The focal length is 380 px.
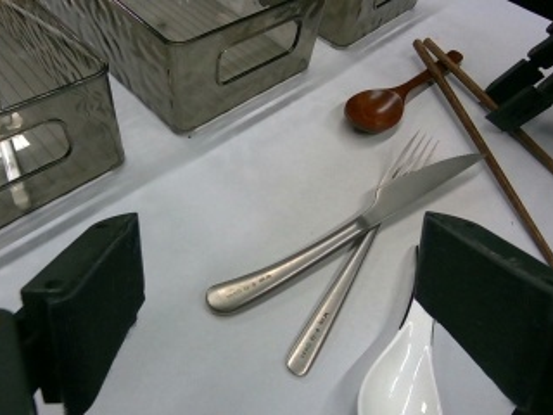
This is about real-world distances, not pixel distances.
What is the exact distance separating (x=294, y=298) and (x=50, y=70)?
24.9 centimetres

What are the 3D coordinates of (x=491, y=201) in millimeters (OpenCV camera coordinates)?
(161, -5, 291)

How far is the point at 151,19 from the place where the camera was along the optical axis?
1.161ft

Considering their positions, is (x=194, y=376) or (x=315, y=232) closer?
(x=194, y=376)

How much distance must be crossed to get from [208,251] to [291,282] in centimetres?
5.4

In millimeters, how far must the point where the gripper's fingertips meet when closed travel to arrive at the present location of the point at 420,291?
41

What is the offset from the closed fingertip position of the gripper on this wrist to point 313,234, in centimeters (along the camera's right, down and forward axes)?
(2.2, 1.0, 13.6)

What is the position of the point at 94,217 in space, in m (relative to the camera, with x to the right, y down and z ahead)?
(-0.115, 0.006, 0.229)

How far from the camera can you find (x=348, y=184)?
279 millimetres

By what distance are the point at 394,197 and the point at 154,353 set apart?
18.1 cm

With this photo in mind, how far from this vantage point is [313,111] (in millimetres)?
318

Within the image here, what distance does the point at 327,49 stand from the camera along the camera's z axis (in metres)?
0.373

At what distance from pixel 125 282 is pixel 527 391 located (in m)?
0.083

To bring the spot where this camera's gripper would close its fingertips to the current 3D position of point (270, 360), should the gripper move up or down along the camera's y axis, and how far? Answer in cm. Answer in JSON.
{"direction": "down", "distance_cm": 7.4}

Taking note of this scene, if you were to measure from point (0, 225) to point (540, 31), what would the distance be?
57.0 centimetres

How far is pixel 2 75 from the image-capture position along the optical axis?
0.928 feet

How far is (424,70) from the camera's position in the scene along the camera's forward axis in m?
0.376

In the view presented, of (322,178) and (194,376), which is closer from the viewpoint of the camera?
(194,376)

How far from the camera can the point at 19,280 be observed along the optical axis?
199 mm

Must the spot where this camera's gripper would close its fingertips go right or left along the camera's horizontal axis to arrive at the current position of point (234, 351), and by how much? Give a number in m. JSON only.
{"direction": "left", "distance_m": 0.024}

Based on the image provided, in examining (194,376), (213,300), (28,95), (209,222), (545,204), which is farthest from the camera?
(545,204)

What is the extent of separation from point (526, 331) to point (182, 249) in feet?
0.615

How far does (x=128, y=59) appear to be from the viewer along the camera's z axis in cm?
26.6

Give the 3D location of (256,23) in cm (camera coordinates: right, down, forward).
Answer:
(-1.4, -12.4, 25.1)

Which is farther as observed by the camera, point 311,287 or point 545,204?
point 545,204

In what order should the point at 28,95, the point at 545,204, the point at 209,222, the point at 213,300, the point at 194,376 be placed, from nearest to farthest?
the point at 194,376
the point at 213,300
the point at 209,222
the point at 28,95
the point at 545,204

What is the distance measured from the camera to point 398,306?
22.9cm
